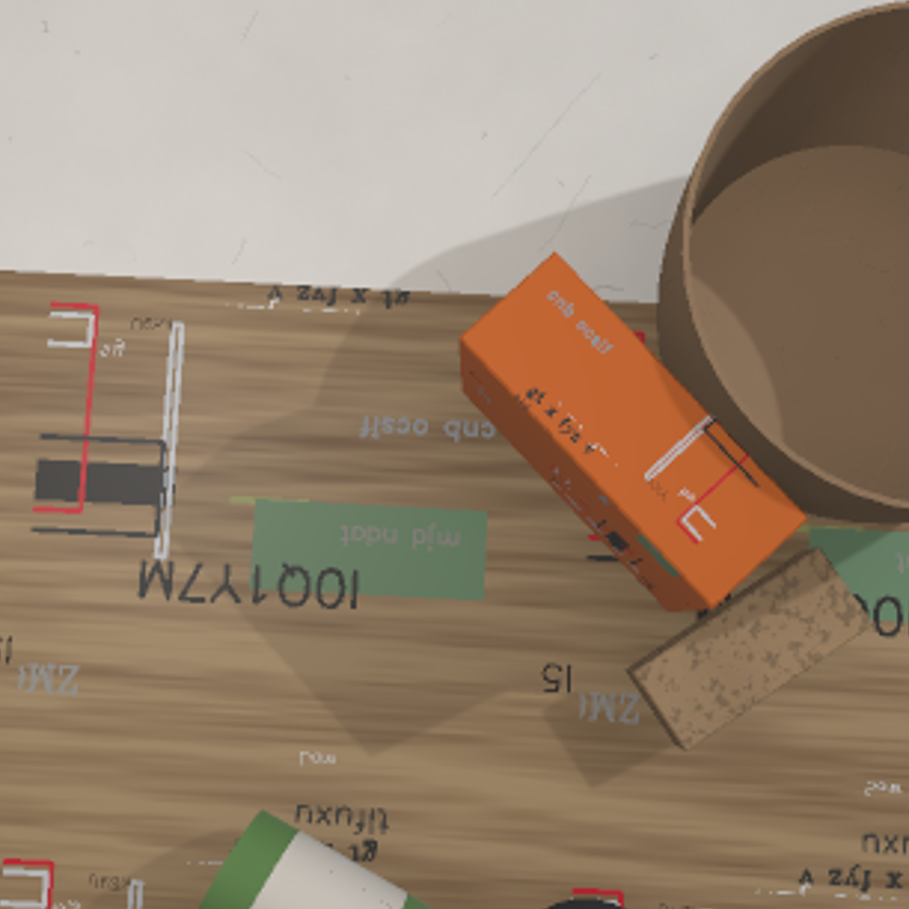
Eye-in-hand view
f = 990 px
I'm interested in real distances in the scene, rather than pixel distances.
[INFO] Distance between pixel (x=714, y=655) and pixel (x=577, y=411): 105 millimeters
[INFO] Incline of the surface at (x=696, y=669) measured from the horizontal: 0°
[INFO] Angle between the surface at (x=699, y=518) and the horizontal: 0°
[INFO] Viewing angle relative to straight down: 10°
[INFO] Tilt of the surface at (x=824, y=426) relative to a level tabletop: 0°
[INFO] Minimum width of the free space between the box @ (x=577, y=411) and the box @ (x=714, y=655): 9 millimeters
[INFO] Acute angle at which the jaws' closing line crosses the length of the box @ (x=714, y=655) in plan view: 34°
